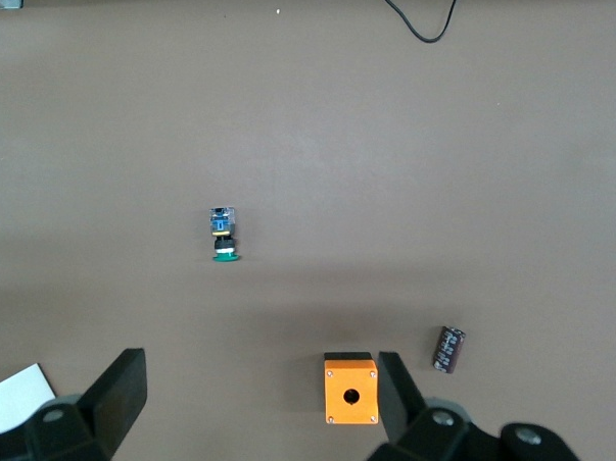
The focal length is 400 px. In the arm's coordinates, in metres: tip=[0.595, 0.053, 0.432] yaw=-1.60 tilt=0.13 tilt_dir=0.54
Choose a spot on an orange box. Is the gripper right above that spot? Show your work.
Orange box: pixel (351, 371)
Where the gripper would land: (302, 255)
Gap right in the picture ≈ 0.069 m
Gap up in the picture ≈ -0.155 m
Picture right, in the arm's axes = (cos(yaw), sin(yaw)) = (cos(-1.60), sin(-1.60)) = (-0.029, -1.000)
Picture up, in the arm's axes = (-sin(yaw), cos(yaw)) = (1.000, -0.029)
Move = gap right * picture right + gap up * picture up = 0.069 * (-0.029, -1.000) + (-0.155) * (1.000, -0.029) = (-0.157, -0.065) m
Target = tip + move = (0.595, 0.053) + (-0.157, -0.065) = (0.438, -0.012) m
Distance to move = sqrt((-0.157)^2 + (-0.065)^2) = 0.170 m
Lined up (within 0.02 m)? 0.170 >= 0.02, so no
